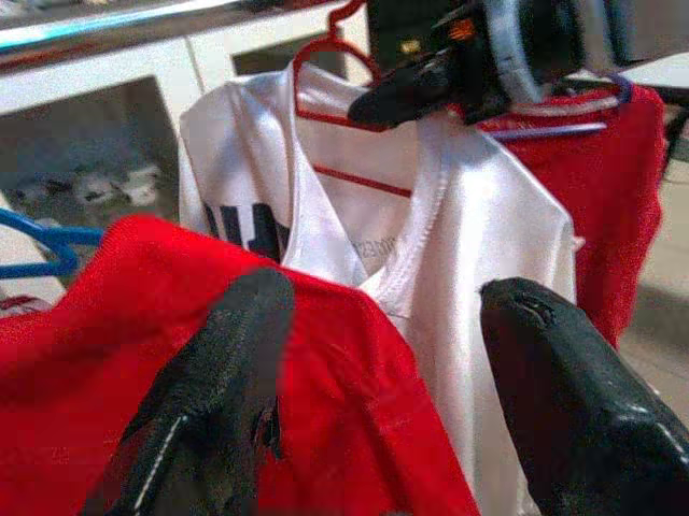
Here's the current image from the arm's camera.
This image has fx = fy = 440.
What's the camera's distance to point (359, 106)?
Point (359, 106) is at a depth of 27.8 centimeters.
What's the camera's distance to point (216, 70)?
Point (216, 70) is at a depth of 67.7 centimeters.
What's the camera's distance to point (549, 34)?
Point (549, 34) is at a depth of 22.0 centimeters.
